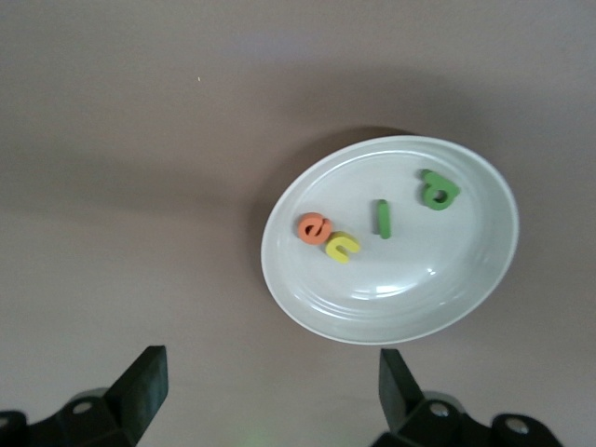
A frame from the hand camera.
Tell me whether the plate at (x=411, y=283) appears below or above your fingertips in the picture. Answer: Above
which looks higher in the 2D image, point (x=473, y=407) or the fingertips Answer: The fingertips
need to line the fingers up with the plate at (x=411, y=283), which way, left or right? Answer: Right
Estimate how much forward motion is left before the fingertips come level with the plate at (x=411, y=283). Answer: Around 160 mm
